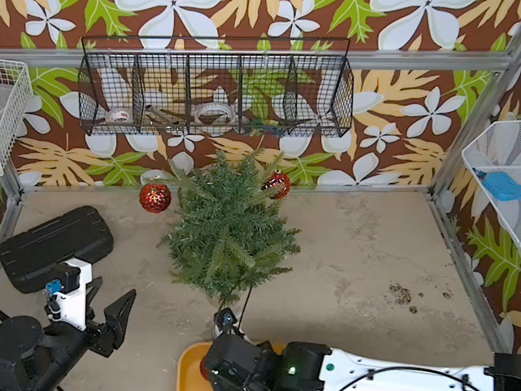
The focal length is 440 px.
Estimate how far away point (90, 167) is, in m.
1.22
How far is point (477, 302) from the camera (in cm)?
104.2
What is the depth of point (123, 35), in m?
0.93
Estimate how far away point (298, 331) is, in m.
0.96
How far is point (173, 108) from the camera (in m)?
1.02
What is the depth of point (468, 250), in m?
1.15
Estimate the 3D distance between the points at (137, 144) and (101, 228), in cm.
25.0
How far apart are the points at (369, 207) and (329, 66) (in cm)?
42.3
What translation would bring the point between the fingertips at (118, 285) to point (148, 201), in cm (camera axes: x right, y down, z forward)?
3.7, -13.5, 7.1
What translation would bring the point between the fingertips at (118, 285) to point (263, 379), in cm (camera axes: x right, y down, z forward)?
21.4, 11.5, -9.6
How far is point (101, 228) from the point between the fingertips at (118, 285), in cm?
41.4
